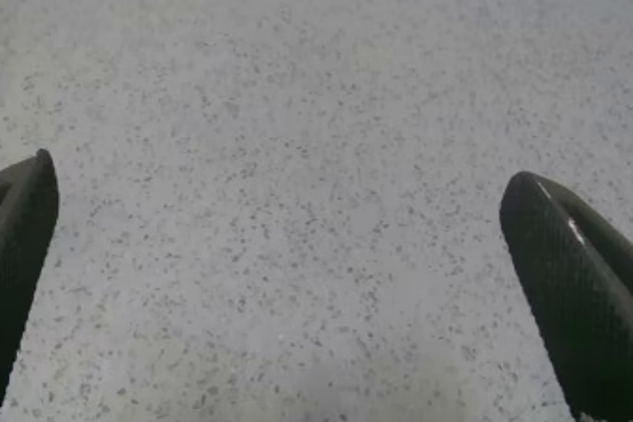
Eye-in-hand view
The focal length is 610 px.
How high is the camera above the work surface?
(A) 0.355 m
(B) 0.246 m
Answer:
B
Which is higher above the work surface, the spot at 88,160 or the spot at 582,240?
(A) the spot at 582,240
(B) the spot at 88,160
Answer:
A
